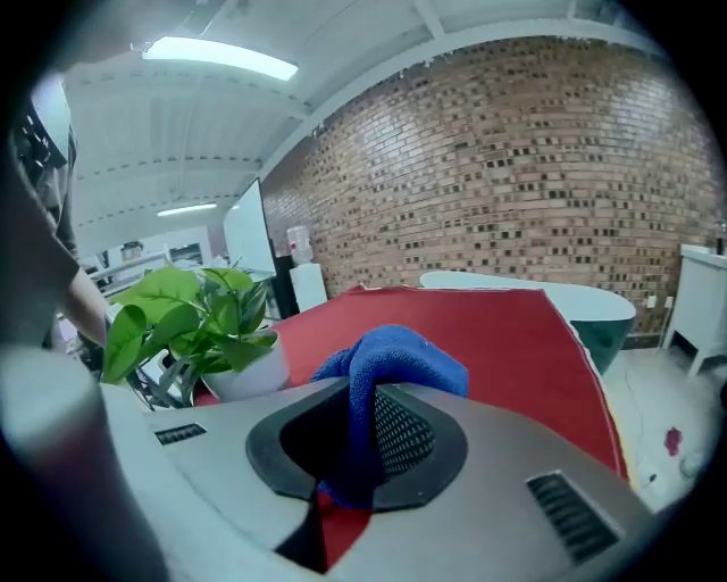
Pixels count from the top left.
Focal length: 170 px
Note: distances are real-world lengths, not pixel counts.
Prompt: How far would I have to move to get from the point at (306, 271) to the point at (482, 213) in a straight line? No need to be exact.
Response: 220 centimeters.

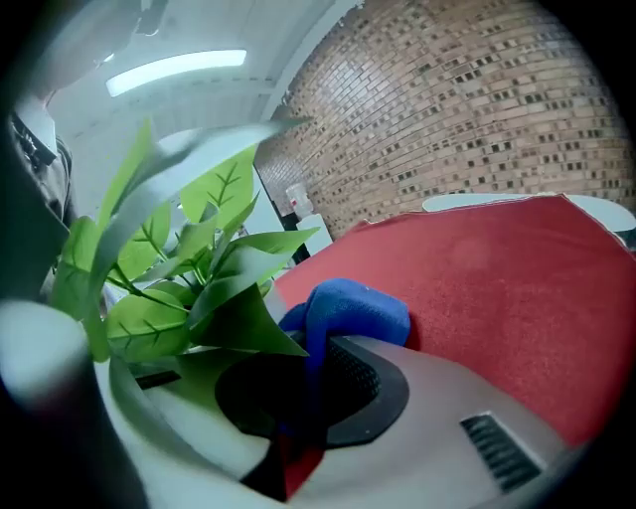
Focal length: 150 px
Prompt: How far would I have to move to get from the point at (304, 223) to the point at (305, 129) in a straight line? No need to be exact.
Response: 145 centimeters.

